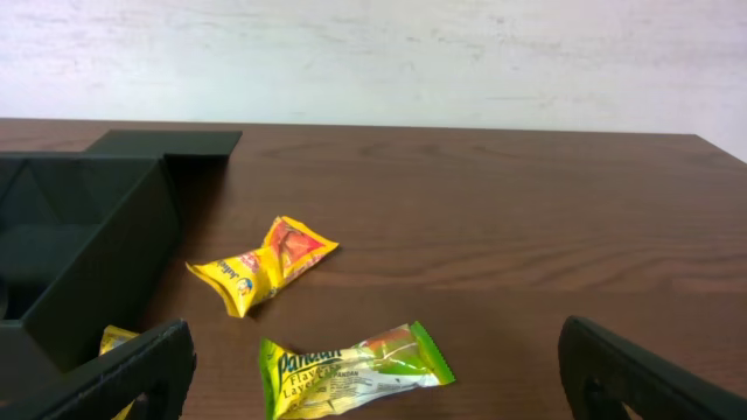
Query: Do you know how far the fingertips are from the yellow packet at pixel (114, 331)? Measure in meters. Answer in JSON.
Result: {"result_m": 0.24}
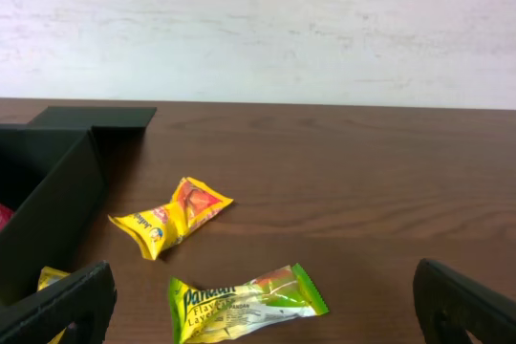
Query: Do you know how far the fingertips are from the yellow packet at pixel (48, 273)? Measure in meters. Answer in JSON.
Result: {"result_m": 0.24}
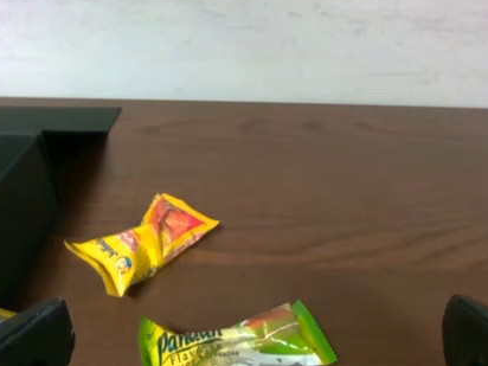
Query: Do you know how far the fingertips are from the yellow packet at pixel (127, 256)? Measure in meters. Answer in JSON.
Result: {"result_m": 0.21}
